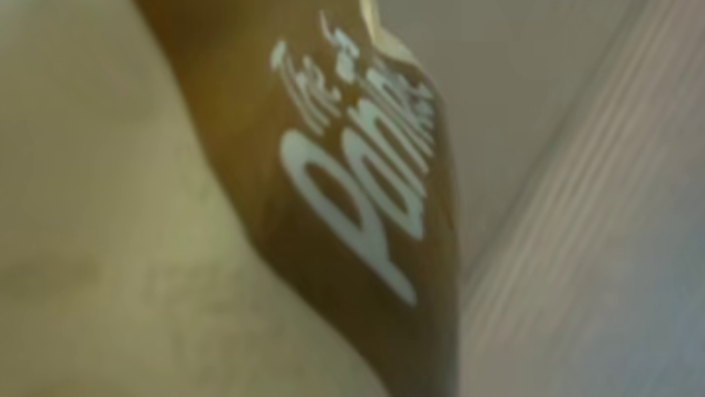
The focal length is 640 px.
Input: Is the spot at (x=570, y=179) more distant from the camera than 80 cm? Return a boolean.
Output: false
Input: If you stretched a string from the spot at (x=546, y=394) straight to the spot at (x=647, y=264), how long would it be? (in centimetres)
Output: 9.0
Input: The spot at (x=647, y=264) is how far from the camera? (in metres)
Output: 0.358
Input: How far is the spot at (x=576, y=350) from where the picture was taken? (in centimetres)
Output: 36.4
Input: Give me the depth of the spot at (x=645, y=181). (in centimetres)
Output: 37.8
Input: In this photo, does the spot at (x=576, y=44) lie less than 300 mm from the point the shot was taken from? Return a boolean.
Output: false
